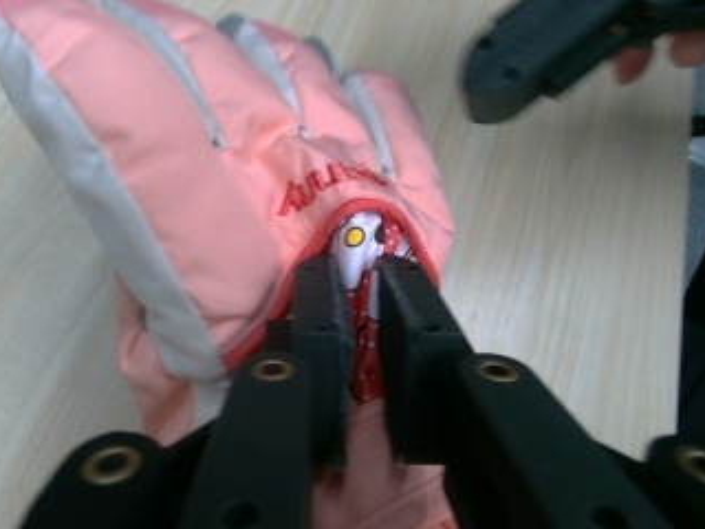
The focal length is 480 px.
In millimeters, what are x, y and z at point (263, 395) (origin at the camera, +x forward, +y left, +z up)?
(60, 11, -17)

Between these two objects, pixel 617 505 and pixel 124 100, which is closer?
pixel 617 505

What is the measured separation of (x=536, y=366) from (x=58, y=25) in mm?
191

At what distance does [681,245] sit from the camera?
244 millimetres

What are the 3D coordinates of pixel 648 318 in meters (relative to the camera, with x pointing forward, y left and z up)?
(0.222, -0.131, -0.024)

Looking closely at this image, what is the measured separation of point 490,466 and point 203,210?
0.06 meters

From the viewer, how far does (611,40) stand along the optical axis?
0.13 metres

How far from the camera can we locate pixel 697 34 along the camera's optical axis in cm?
13.6

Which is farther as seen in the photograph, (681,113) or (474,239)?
(681,113)

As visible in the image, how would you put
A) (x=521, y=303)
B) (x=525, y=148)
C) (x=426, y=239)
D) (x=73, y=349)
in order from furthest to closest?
(x=525, y=148) > (x=521, y=303) > (x=73, y=349) > (x=426, y=239)

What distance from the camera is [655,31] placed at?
12.5cm

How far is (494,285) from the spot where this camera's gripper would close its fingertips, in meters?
0.11

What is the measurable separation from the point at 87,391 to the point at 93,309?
2.8 cm

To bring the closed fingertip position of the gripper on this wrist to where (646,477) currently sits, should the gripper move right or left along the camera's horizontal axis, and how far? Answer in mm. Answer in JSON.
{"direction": "right", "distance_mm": 33}

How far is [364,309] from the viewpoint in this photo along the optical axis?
0.313 feet

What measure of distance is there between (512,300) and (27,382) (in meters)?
0.18

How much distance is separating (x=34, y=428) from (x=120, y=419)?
0.084 feet

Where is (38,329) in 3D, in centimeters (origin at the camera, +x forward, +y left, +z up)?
(15.2, 10.6, -2.2)

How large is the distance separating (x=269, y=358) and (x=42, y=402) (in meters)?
0.12

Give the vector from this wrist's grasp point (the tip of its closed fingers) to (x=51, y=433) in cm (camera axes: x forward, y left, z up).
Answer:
(2.9, 9.5, -4.6)

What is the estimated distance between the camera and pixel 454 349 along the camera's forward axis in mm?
74

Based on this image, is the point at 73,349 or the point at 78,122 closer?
the point at 78,122

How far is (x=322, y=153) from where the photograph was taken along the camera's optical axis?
3.82 inches

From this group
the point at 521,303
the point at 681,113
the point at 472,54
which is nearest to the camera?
the point at 472,54

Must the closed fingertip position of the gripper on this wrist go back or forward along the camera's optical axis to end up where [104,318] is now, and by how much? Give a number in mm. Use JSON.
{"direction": "forward", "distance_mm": 45}

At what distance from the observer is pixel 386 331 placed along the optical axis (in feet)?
0.29

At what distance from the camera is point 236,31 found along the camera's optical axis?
114 mm
